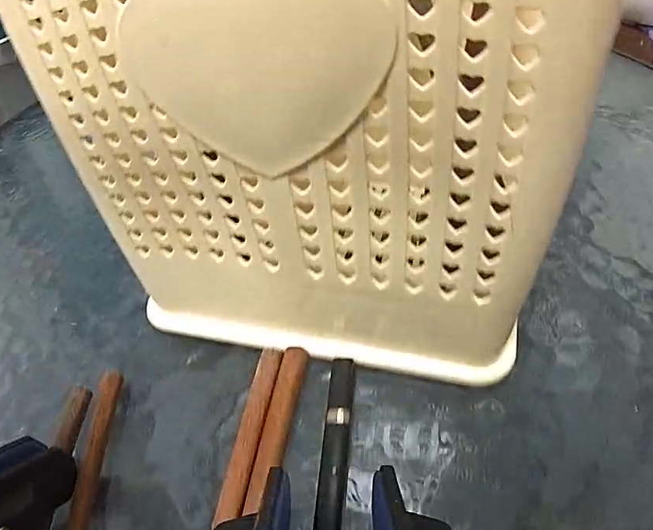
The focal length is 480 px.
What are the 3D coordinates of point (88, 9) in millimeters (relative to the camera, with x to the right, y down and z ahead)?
(-50, -59, 85)

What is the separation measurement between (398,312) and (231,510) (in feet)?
0.236

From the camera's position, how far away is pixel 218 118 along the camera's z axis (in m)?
0.100

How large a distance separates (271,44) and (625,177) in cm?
22.6

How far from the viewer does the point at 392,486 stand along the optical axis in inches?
4.00

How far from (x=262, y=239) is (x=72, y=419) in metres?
0.091

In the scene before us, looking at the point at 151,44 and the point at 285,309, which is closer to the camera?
the point at 151,44

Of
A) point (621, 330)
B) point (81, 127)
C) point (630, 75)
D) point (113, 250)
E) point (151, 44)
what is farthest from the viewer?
point (630, 75)

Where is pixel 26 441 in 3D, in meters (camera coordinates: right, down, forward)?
(-0.095, 0.051, 0.122)

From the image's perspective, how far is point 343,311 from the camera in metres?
0.140

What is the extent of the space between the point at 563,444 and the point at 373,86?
0.377 feet

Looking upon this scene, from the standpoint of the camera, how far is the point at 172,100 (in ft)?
0.323

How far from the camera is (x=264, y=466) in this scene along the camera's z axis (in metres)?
0.125

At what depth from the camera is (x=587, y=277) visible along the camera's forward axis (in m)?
0.176

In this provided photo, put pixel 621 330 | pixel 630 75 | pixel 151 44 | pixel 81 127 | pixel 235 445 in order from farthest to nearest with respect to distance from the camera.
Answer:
pixel 630 75, pixel 621 330, pixel 235 445, pixel 81 127, pixel 151 44

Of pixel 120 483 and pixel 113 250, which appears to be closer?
pixel 120 483

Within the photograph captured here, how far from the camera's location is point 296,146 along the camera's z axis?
10.1 centimetres

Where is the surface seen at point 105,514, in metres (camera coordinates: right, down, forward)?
(-0.069, 0.074, 0.122)

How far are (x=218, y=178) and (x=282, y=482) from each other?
7.6 centimetres

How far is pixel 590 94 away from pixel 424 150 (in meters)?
0.036

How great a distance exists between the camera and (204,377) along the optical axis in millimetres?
156

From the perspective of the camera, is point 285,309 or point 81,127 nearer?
point 81,127

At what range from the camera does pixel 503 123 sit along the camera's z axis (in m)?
0.084
